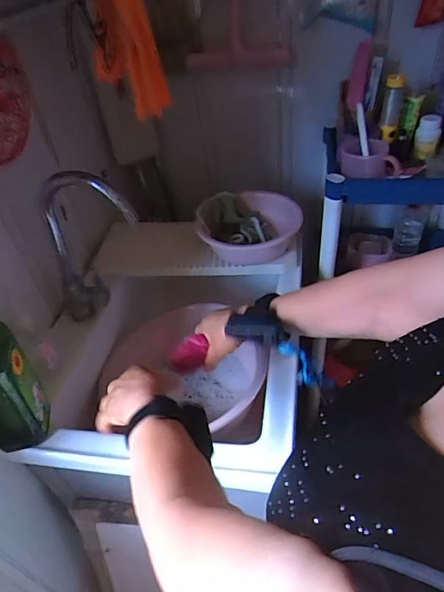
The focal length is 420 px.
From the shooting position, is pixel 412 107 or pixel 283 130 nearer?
pixel 412 107

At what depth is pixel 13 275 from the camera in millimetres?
789

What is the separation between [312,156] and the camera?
1.15 meters

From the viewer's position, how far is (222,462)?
0.60m

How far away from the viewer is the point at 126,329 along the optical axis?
912 millimetres

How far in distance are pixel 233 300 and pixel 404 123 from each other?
0.53 metres

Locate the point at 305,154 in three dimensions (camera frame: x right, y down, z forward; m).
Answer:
(0.226, -0.384, 1.147)

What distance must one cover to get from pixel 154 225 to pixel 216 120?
12.11 inches

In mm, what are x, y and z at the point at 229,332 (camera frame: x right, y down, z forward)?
(10, 46, 528)

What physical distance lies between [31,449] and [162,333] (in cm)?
36.0

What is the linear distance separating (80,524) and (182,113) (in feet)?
3.00

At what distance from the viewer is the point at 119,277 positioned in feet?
3.08

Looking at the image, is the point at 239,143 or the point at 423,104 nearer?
the point at 423,104

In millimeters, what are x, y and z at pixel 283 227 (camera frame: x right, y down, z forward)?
(147, -163, 1007)

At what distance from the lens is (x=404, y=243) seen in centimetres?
114.6

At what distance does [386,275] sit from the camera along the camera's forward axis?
46.1 centimetres

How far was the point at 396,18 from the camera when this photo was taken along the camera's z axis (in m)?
0.89

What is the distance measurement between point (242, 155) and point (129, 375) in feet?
2.60

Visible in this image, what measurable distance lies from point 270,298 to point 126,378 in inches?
8.63

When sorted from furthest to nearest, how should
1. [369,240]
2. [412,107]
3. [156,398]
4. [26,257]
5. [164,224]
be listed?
[369,240]
[164,224]
[412,107]
[26,257]
[156,398]

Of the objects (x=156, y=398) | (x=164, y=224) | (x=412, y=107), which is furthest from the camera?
(x=164, y=224)

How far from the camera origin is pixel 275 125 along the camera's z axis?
1.09 metres

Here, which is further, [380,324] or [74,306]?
[74,306]
